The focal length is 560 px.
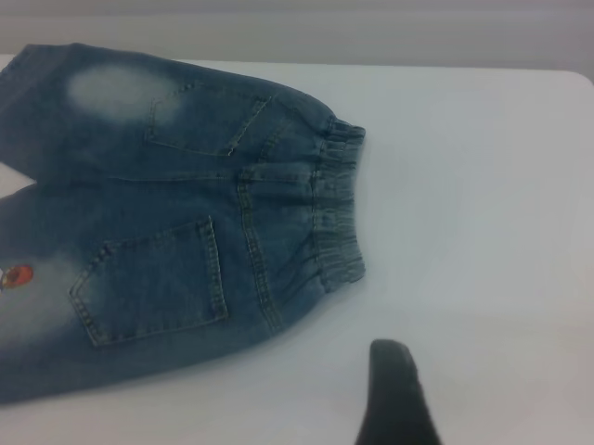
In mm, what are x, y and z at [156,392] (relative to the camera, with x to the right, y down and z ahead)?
(-112, 136, 468)

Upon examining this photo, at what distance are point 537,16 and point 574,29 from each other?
0.177 ft

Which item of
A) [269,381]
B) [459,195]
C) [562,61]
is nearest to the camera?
[269,381]

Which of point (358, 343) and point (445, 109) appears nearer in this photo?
point (358, 343)

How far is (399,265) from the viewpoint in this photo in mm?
531

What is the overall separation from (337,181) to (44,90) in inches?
16.07

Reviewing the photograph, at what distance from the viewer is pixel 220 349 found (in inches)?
18.63

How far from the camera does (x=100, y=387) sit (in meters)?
0.471

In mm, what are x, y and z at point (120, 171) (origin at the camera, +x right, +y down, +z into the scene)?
(-187, -62, 616)

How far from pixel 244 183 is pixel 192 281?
0.123 m

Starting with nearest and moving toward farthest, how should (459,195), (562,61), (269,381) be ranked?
(269,381) → (459,195) → (562,61)

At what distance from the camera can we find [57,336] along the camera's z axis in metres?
0.477

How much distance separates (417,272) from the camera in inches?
20.69

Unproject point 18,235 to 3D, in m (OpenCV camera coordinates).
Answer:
(-0.266, 0.008, 0.552)

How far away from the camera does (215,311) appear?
489mm

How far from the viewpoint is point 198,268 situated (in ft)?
1.702

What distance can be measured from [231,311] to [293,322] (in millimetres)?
55

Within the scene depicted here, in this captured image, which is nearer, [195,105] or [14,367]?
[14,367]

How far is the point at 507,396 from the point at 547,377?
38 mm

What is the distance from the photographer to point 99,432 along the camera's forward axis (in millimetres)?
448

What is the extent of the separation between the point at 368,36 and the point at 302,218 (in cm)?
36.6

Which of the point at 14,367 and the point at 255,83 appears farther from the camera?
the point at 255,83

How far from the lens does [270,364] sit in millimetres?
479
